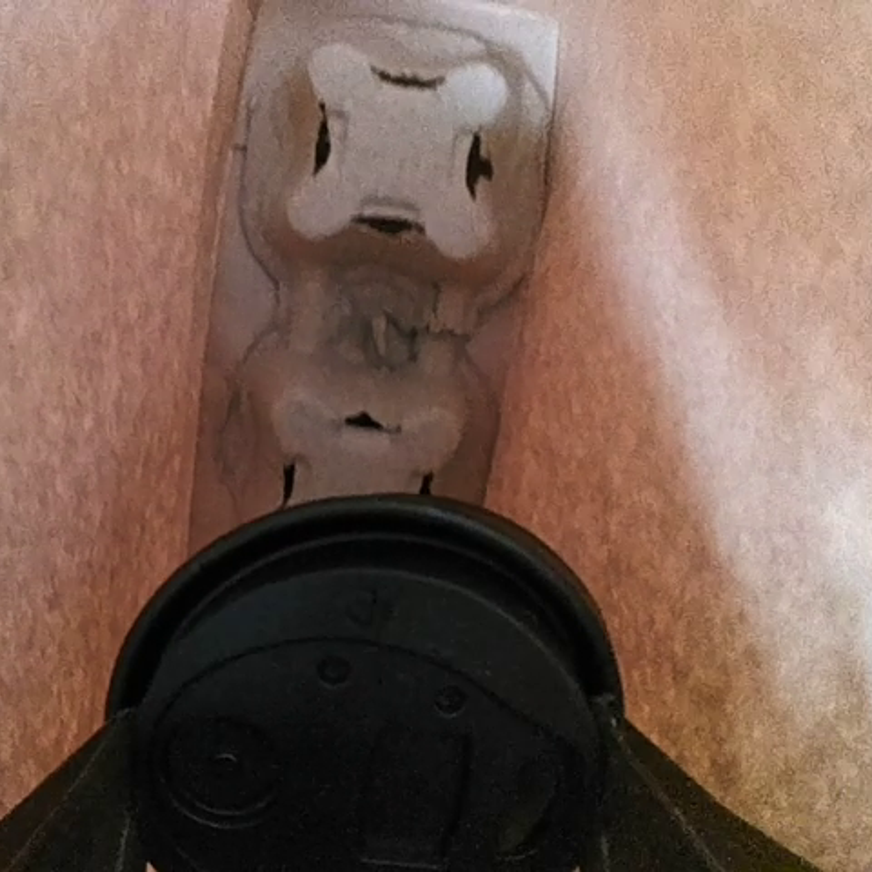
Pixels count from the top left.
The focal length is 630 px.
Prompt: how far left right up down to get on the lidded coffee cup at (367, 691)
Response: right 0.0cm / up 2.1cm

